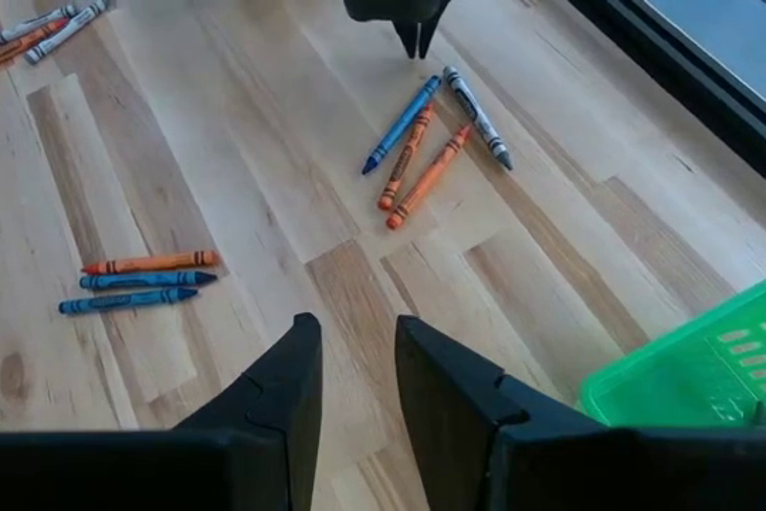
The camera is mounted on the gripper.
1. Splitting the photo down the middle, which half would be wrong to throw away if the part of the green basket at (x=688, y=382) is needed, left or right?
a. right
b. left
a. right
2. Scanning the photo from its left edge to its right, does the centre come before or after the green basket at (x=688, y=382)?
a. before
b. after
a. before
